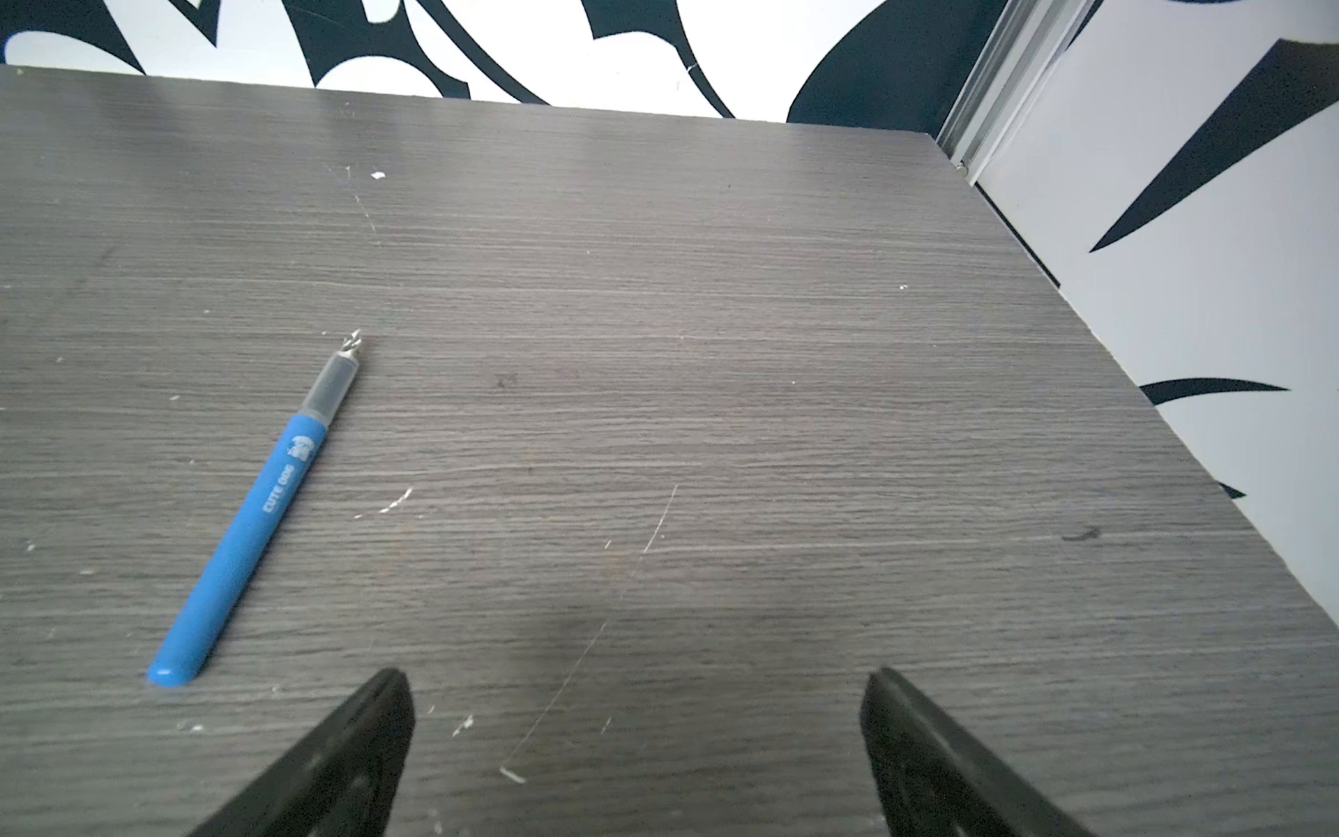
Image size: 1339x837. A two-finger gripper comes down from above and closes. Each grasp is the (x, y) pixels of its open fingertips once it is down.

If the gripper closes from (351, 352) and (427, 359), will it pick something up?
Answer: No

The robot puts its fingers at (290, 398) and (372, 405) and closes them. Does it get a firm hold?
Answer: Yes

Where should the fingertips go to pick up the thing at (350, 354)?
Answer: [[243, 472], [340, 481]]

